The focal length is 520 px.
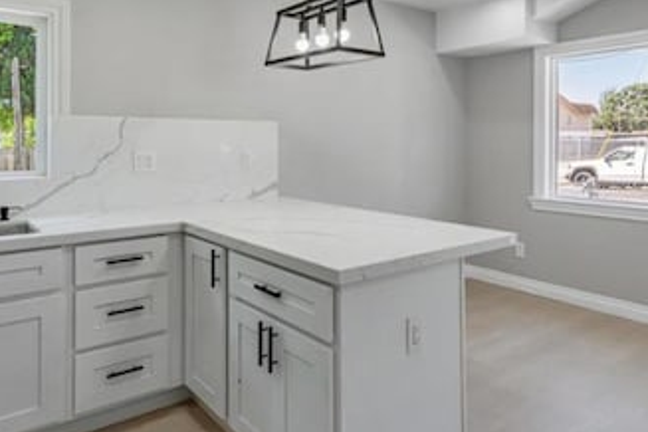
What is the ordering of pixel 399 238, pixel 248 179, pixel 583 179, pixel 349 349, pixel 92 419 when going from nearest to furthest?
pixel 349 349 → pixel 399 238 → pixel 92 419 → pixel 248 179 → pixel 583 179

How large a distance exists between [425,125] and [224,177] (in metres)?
2.08

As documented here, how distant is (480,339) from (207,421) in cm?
184

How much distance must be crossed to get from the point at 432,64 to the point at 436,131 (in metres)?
0.60

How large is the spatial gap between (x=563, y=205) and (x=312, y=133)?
2.11 m

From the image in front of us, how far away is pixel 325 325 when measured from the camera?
1.68 metres

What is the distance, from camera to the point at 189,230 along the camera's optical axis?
2.43m

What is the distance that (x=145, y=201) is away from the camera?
2908 millimetres

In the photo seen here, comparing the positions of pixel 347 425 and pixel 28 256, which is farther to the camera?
pixel 28 256

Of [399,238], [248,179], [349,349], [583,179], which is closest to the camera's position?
[349,349]

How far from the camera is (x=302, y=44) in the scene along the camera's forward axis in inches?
90.6

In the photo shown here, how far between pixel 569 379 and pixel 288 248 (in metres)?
1.99

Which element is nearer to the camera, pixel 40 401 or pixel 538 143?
pixel 40 401

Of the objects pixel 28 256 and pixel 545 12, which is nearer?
pixel 28 256

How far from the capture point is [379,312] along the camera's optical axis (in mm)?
1741

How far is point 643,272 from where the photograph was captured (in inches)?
152

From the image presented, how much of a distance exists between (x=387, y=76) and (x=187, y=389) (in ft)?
9.08

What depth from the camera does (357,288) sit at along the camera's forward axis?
5.49 ft

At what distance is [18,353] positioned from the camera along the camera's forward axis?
212cm

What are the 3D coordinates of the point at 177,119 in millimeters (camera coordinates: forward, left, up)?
(2986, 874, 581)

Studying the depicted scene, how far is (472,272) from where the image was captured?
500 centimetres

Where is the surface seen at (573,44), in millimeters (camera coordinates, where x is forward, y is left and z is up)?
(3952, -1931, 1347)

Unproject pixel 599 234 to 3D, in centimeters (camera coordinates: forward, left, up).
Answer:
(408, -206, -10)
